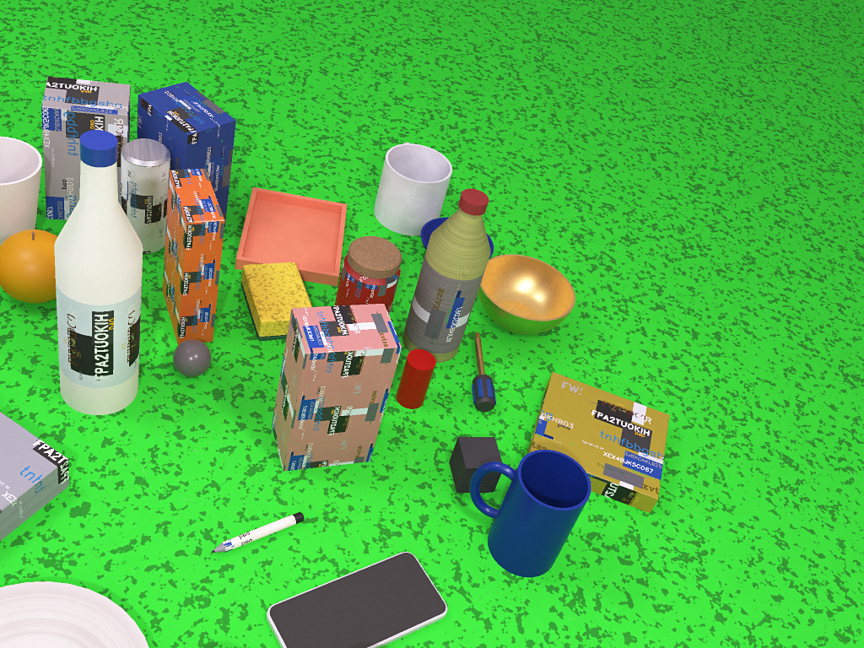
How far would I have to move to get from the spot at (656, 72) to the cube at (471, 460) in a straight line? 1.138 meters.
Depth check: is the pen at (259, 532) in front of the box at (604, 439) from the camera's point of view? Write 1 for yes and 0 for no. 1
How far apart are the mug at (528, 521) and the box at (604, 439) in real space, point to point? 0.212 meters.
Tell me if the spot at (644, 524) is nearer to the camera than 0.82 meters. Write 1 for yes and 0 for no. 0
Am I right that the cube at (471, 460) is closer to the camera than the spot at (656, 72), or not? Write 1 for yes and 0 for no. 1
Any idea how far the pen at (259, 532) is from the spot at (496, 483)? 0.250 meters.
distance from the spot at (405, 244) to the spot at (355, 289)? 0.282 meters.
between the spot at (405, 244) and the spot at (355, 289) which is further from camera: The spot at (405, 244).
